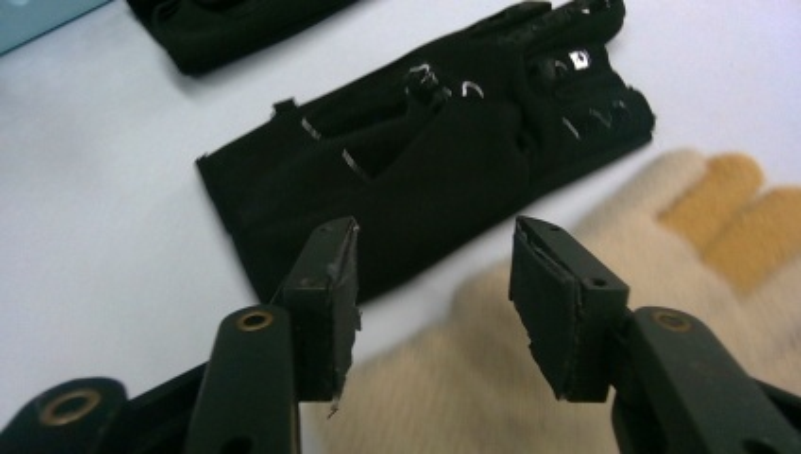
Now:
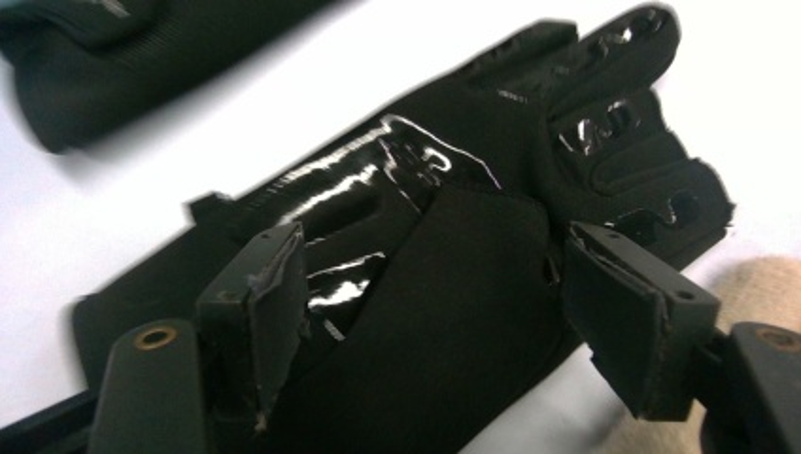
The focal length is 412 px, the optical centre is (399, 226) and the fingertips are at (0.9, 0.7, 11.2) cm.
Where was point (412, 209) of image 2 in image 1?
[428, 111]
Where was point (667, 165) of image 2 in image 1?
[610, 88]
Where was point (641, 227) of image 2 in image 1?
[587, 124]
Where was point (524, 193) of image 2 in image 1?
[507, 99]
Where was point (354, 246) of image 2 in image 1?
[387, 137]
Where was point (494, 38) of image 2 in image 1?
[490, 12]
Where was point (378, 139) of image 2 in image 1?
[405, 72]
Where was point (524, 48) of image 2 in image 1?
[512, 16]
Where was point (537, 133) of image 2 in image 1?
[517, 66]
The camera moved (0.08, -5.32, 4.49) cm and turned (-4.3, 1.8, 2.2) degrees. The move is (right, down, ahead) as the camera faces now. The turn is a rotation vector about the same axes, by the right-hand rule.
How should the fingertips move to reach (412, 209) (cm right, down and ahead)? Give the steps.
In image 1: (428, 111)
Lens distortion: small
With the camera's turn undone = (428, 111) rotated by (4.3, -1.8, -2.2) degrees = (410, 76)
Shift in y = 76 − 209 = -133 px
Pixels from centre = 76 − 226 = -150 px
Depth = (focal length × move down − pixels from centre × move ahead) / shift = (412 × (-5.32) − (-150) × 4.49) / (-133) = (-2191.84 − (-673.5)) / (-133) = -1518.34 / (-133) = 11.4 cm
Right of the camera = (x − centre x) × depth / focal length = (412 − 399) × 11.4 / 412 = 0.4 cm
Down from the camera = (y − centre y) × depth / focal length = (209 − 226) × 11.4 / 412 = -0.5 cm
From the fingertips = (right, down, depth) − fingertips = (0.4, -0.5, 11.4) − (0.9, 0.7, 11.2) = (-0.5, -1.2, 0.2) cm
Between the fingers? maybe
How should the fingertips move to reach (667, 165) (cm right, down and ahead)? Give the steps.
In image 1: (610, 88)
Lens distortion: small
With the camera's turn undone = (610, 88) rotated by (4.3, -1.8, -2.2) degrees = (594, 47)
Shift in y = 47 − 165 = -118 px
Pixels from centre = 47 − 226 = -179 px
Depth = (focal length × move down − pixels from centre × move ahead) / shift = (412 × (-5.32) − (-179) × 4.49) / (-118) = (-2191.84 − (-803.71)) / (-118) = -1388.13 / (-118) = 11.8 cm
Right of the camera = (x − centre x) × depth / focal length = (667 − 399) × 11.8 / 412 = 7.7 cm
Down from the camera = (y − centre y) × depth / focal length = (165 − 226) × 11.8 / 412 = -1.7 cm
From the fingertips = (right, down, depth) − fingertips = (7.7, -1.7, 11.8) − (0.9, 0.7, 11.2) = (6.8, -2.4, 0.6) cm
Between the fingers? no
